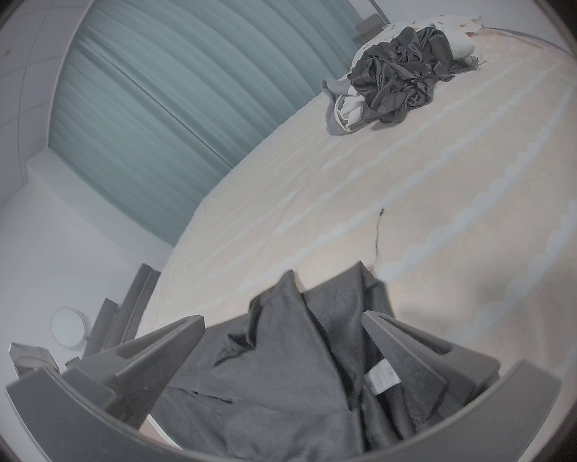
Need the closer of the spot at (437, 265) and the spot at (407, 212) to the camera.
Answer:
the spot at (437, 265)
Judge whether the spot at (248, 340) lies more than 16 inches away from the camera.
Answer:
no
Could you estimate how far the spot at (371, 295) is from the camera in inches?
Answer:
5.5 inches
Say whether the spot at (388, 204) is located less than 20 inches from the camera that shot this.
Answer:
yes
